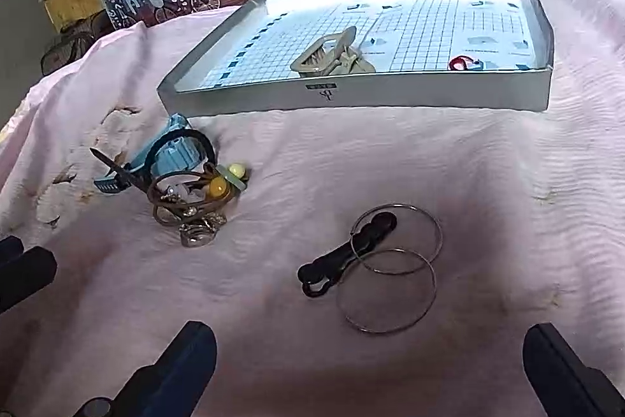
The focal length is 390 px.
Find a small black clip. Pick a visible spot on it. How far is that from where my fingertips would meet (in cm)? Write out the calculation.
Where the fingertips would meet: at (372, 325), depth ≈ 12.9 cm
Small black clip: at (331, 266), depth ≈ 18.3 cm
Ahead = object depth − fingertip depth = 18.3 − 12.9 = 5.4 cm
Right of the fingertips ≈ -1.9 cm
Down from the fingertips ≈ -1.3 cm
Straight-line distance = √(ahead² + right² + down²) = √(5.4² + (-1.9)² + (-1.3)²) = 5.9 cm
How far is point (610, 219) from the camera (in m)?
0.172
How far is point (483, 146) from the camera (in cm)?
21.9
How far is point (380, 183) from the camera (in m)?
0.220
